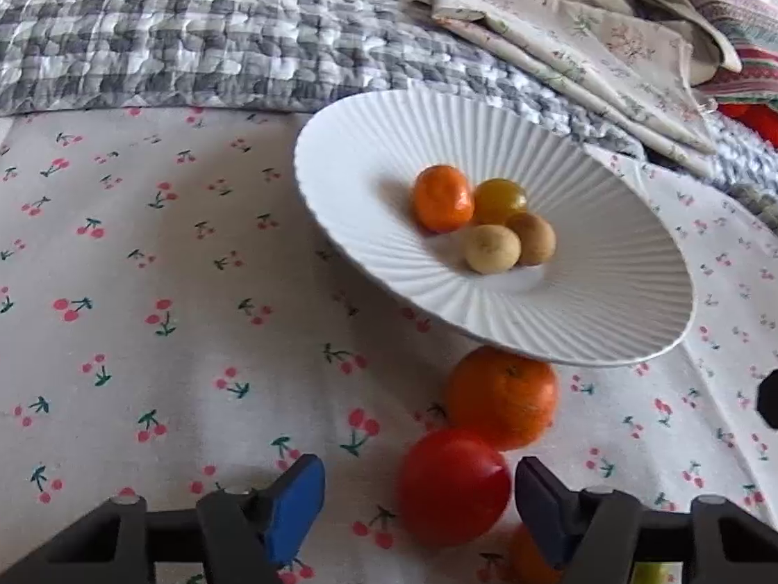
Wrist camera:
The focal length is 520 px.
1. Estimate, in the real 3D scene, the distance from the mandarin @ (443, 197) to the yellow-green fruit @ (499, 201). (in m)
Straight line: 0.040 m.
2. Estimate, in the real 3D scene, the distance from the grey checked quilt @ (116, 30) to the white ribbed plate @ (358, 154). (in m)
Straight line: 0.195 m.
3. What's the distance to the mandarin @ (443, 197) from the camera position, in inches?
About 9.6 in.
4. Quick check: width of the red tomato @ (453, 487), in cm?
Somewhere near 3.6 cm.
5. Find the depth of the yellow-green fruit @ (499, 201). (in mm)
It's roughly 269 mm from the lens.
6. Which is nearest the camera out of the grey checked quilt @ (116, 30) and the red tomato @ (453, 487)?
The red tomato is closest.
